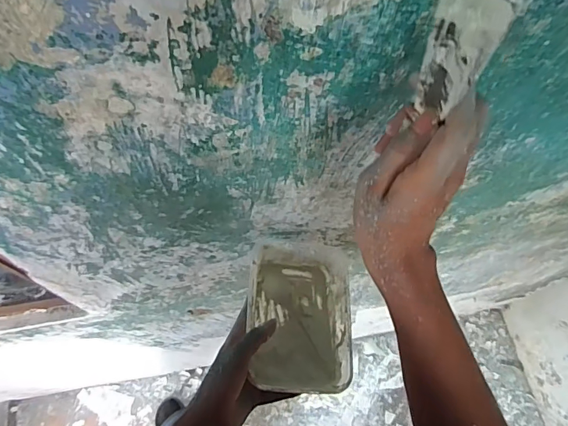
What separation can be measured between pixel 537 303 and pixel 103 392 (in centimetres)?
142.0

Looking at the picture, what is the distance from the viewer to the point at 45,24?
22.9 cm

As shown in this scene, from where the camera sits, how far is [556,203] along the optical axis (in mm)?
620

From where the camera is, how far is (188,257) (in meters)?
0.56

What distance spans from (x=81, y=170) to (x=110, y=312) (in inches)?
16.83

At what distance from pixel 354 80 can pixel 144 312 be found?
587 mm

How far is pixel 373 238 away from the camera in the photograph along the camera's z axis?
300 mm

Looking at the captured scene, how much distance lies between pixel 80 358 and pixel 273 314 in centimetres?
116.3

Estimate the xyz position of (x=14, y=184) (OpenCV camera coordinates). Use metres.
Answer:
(-0.218, -0.023, 0.349)

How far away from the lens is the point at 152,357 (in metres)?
1.50

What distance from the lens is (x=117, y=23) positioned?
0.775 feet

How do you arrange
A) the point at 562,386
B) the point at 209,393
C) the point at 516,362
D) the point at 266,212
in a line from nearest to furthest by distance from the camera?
the point at 209,393 < the point at 266,212 < the point at 562,386 < the point at 516,362

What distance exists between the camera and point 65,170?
344mm

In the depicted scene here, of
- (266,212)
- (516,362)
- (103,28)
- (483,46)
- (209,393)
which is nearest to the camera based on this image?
(483,46)

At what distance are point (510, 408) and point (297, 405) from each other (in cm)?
68.7

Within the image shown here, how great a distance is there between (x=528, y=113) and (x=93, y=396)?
154.8 cm

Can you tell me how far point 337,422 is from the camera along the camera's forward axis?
1.42m

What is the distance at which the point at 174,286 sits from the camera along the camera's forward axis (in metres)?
0.66

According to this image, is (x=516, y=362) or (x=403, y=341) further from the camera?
(x=516, y=362)

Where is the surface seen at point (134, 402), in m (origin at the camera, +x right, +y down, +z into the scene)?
(-0.504, 0.637, 1.457)

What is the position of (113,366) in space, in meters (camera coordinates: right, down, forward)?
(-0.582, 0.525, 1.476)

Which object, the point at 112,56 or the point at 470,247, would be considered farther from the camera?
the point at 470,247

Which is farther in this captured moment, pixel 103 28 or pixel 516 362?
pixel 516 362
